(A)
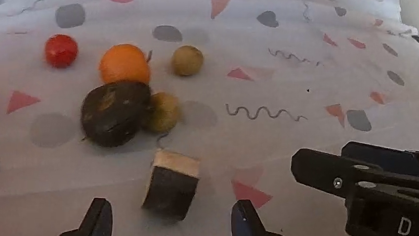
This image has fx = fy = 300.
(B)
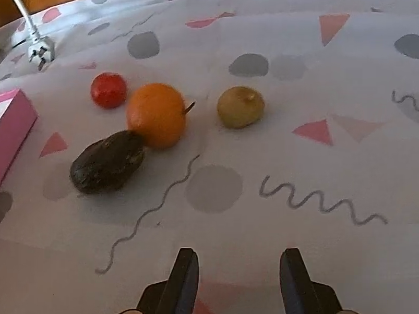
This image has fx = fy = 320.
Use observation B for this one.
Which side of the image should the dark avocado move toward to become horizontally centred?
right
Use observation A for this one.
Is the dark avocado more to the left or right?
left
